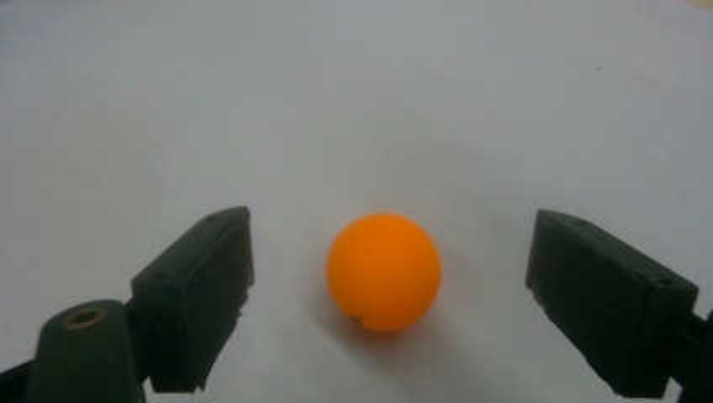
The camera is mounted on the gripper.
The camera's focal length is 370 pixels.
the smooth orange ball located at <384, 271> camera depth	120 mm.
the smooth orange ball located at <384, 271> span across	40 mm.
